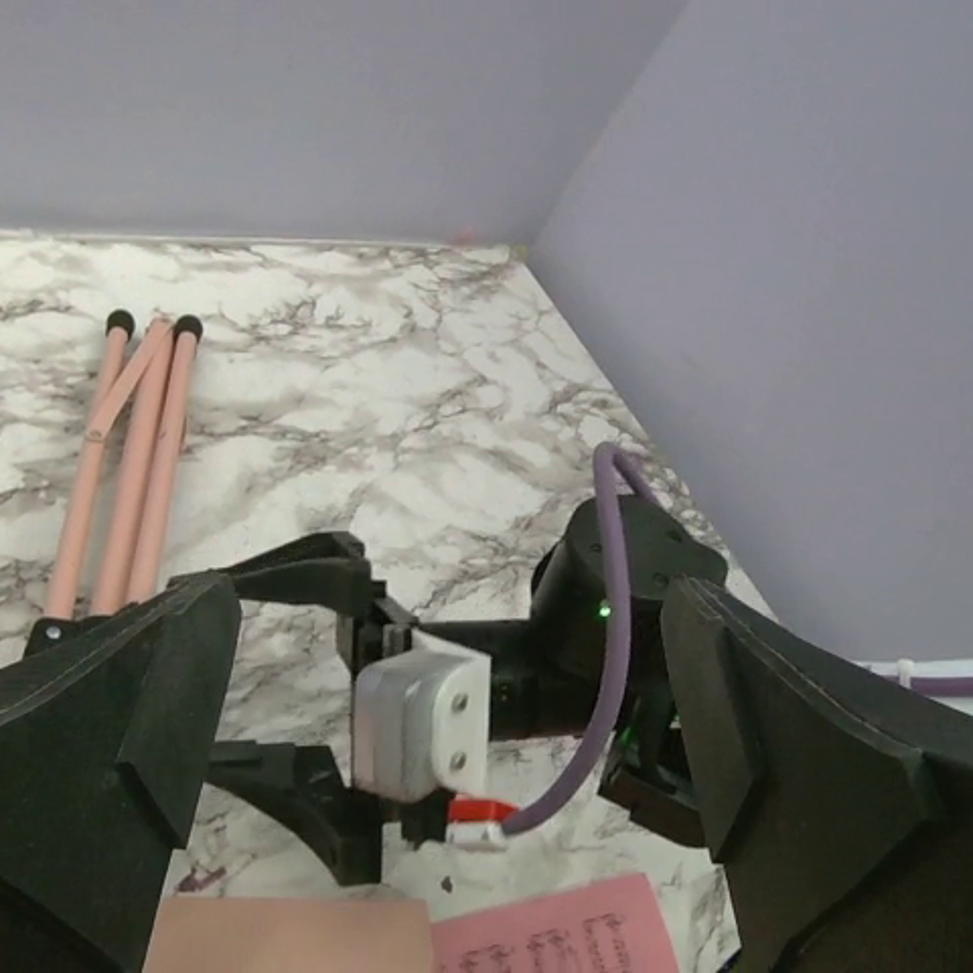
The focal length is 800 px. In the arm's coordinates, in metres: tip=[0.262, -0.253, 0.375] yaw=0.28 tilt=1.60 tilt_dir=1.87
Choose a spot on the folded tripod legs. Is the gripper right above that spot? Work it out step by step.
Folded tripod legs: at (134, 457)
Spot straight below the gripper: (127, 966)
Gap right in the image ≈ -0.082 m
Gap up in the image ≈ 0.266 m
Image right, in the arm's axes = (cos(yaw), sin(yaw)) = (cos(0.28), sin(0.28)) = (0.961, 0.276)
Image up, in the arm's axes = (-sin(yaw), cos(yaw)) = (-0.276, 0.961)
Move = gap right · image right + gap up · image up = -0.082 · (0.961, 0.276) + 0.266 · (-0.276, 0.961) = (-0.152, 0.233) m
Target = tip + move = (0.262, -0.253) + (-0.152, 0.233) = (0.110, -0.020) m
Length of the move = √((-0.152)² + 0.233²) = 0.278 m
Lined up (within 0.02 m)? 0.278 ≥ 0.02, so no
